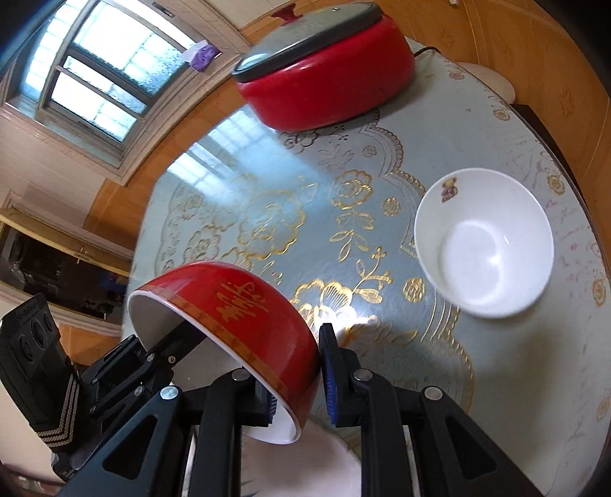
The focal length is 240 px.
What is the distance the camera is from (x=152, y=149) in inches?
46.15

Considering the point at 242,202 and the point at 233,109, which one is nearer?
the point at 242,202

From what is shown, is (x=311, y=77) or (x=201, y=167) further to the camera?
(x=201, y=167)

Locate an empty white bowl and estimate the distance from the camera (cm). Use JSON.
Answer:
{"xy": [484, 243], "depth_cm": 15.9}

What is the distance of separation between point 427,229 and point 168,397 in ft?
0.604

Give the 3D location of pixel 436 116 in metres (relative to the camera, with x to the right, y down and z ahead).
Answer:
(0.183, -0.203, 0.229)

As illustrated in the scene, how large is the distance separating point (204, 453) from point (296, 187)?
1.040ft

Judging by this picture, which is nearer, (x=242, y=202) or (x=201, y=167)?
(x=242, y=202)

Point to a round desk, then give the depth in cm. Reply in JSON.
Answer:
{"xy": [267, 184], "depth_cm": 35.2}

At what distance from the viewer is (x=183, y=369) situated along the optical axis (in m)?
0.145

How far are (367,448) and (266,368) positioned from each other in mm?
43

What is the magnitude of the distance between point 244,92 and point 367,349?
40.4 centimetres

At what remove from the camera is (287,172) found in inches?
13.24

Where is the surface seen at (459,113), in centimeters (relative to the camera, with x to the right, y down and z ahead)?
(21.4, -20.6, 21.1)

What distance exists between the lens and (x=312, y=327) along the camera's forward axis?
0.779 feet

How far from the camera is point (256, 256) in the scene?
312 mm

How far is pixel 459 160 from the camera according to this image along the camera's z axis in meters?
0.200

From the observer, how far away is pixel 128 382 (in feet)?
0.316

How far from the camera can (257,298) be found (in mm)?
96
